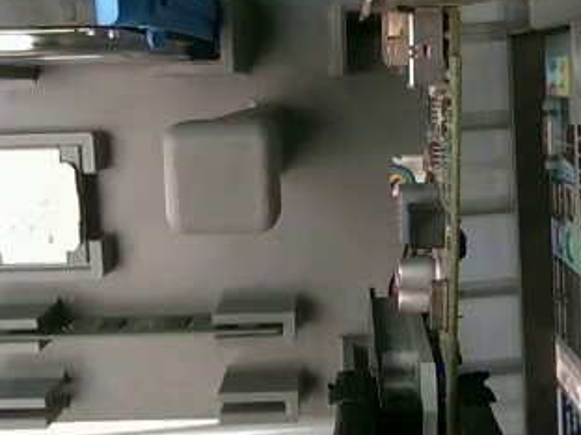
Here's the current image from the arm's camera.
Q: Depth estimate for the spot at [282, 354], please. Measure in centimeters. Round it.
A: approximately 35 centimeters
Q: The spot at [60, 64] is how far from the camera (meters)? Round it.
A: approximately 0.33 meters
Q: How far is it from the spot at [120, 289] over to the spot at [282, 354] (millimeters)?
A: approximately 80 millimeters
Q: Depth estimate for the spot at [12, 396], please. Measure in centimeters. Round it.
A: approximately 34 centimeters
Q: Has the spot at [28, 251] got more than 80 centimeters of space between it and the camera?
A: no
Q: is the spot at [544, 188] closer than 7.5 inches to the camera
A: no
